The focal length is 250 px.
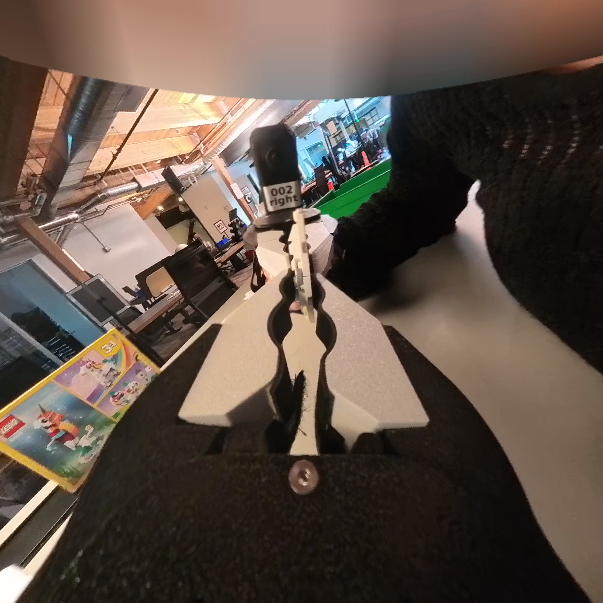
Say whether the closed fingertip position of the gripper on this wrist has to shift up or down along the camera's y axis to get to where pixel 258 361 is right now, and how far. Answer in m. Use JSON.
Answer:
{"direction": "down", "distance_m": 0.034}

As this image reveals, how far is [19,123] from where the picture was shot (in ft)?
8.57

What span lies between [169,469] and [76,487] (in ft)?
1.51

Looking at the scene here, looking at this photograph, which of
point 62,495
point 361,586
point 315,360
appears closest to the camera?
point 361,586

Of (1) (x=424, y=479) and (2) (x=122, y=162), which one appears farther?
(2) (x=122, y=162)

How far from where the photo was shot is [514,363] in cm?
17.8

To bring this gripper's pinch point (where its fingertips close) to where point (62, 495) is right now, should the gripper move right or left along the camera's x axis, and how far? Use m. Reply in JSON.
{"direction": "left", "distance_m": 0.340}

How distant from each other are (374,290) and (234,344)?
1.000 feet

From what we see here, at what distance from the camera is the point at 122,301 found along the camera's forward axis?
1.90 metres

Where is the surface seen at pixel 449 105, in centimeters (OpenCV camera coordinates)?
(11.4, -15.1, 19.5)

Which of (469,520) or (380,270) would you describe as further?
(380,270)

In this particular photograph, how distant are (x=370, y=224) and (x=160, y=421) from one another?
364 millimetres

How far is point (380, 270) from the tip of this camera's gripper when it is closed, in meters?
0.25

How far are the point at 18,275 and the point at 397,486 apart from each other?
693.0 cm

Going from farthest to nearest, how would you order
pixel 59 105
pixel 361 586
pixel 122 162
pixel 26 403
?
pixel 122 162 > pixel 59 105 > pixel 26 403 > pixel 361 586

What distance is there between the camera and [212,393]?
0.07 meters

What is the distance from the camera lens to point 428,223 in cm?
36.6

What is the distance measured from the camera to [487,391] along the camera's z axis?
0.17 meters

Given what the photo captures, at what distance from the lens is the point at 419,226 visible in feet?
1.21

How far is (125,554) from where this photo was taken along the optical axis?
4.0 cm

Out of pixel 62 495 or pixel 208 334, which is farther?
pixel 62 495

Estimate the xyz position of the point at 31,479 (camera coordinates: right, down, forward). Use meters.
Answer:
(-2.332, 1.540, 2.185)

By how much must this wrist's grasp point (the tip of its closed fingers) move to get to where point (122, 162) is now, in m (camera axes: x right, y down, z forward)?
(-3.436, -2.660, 4.708)

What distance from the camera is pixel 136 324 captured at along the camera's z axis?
7.193 feet

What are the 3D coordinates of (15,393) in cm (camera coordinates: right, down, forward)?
(-261.1, 83.6, 231.0)

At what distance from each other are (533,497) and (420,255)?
1.026 feet

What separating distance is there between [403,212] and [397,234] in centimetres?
3.3
